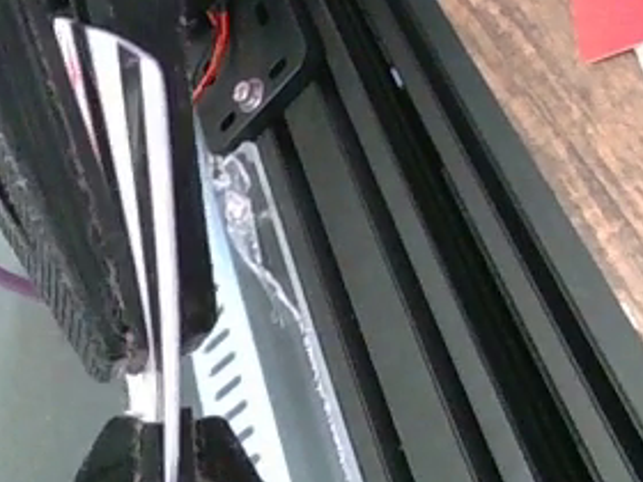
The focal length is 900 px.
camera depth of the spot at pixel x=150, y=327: 9 centimetres
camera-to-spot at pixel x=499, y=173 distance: 30 centimetres
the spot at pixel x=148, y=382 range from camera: 10 centimetres
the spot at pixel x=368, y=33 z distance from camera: 37 centimetres
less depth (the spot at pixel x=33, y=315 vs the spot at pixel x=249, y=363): the spot at pixel x=249, y=363
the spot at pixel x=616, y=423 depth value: 26 centimetres
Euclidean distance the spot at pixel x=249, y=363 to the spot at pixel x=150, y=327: 27 centimetres
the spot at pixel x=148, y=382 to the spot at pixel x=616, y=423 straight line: 19 centimetres
